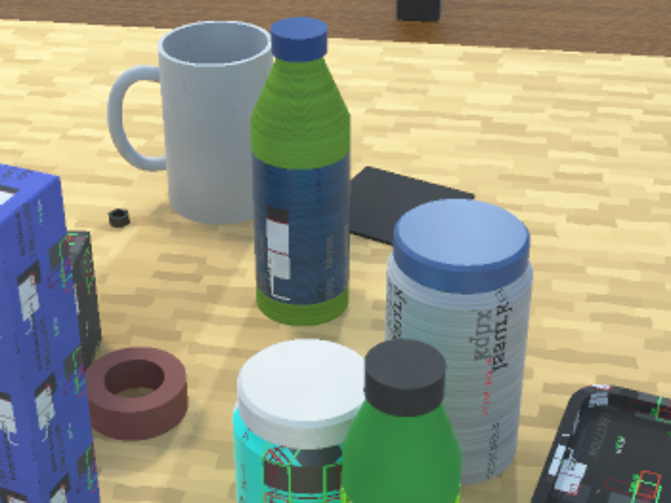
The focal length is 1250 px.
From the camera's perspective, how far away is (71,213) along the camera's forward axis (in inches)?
32.70

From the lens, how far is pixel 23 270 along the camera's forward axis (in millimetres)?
468

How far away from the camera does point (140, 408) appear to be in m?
0.632

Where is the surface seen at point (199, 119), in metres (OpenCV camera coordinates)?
(-0.085, -0.082, 0.779)

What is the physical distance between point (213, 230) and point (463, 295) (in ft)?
0.965

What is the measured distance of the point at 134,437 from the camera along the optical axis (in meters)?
0.638

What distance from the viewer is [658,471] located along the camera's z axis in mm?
622

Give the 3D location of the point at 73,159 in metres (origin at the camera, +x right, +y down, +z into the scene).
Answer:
(-0.189, -0.066, 0.894)

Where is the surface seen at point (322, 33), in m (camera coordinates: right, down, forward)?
(-0.007, -0.113, 0.648)

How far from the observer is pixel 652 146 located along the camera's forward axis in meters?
0.911

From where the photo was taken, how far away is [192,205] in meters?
0.816

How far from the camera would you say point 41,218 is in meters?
0.472

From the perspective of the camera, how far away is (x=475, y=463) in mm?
601
